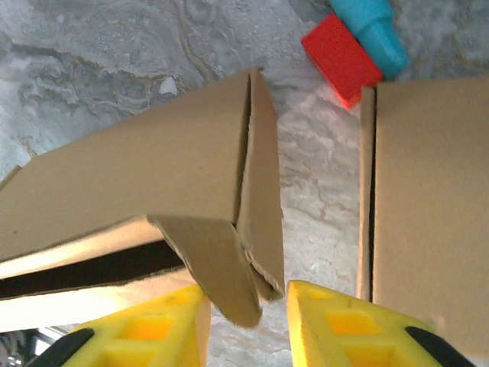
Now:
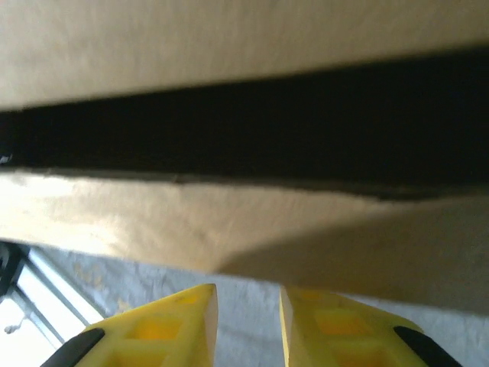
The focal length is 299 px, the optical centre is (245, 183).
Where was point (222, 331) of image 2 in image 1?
hidden
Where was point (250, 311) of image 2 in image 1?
hidden
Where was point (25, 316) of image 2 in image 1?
out of view
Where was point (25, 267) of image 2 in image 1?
[38, 339]
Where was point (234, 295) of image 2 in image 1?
hidden
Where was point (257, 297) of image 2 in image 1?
hidden
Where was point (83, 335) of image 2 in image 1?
[72, 335]
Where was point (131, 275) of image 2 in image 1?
hidden
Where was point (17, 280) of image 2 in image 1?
[35, 352]
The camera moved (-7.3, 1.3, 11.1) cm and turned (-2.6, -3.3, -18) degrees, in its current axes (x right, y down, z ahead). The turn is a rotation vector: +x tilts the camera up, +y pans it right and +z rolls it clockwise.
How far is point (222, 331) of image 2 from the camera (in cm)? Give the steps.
In image 1: hidden, so can't triangulate
Depth ≈ 19.4 cm
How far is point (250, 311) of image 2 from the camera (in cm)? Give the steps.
In image 1: hidden, so can't triangulate
Depth ≈ 18.7 cm
